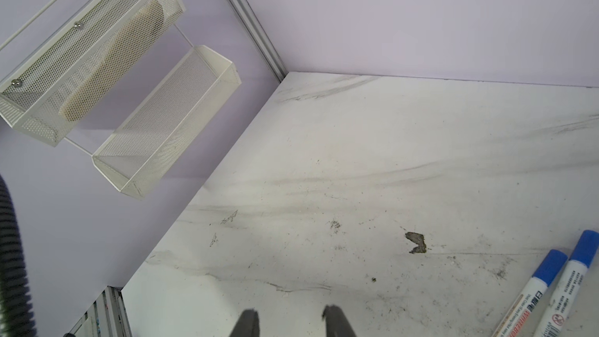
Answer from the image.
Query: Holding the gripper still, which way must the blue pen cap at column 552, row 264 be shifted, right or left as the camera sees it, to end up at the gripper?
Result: left
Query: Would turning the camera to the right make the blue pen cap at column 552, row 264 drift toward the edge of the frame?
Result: no
